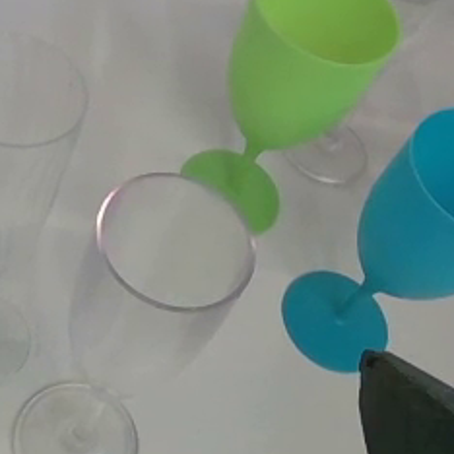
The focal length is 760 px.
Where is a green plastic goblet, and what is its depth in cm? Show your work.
Location: (319, 33)
Edge pixels: (233, 50), (336, 123)
Span in the image = √((336 - 233)² + (123 - 50)²) = 126 px
True span ≈ 7.1 cm
Distance = focal length × true span / span in the image = 760 × 7.1 / 126 = 42.8 cm
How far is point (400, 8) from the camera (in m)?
0.451
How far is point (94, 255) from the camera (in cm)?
24.0
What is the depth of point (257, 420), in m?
0.453
